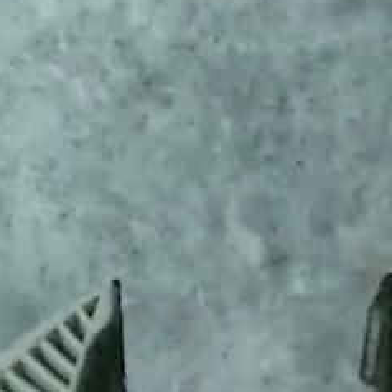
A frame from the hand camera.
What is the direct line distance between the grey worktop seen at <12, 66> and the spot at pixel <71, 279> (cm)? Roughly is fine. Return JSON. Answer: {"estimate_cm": 4}
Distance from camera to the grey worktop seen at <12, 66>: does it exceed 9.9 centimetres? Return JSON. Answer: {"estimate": true}
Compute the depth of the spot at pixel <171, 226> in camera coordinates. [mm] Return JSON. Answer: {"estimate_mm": 150}
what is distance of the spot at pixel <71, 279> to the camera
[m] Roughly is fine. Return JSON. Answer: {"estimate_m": 0.16}
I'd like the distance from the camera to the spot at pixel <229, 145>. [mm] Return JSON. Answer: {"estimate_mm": 145}
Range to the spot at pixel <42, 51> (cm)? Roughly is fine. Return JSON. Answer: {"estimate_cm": 14}
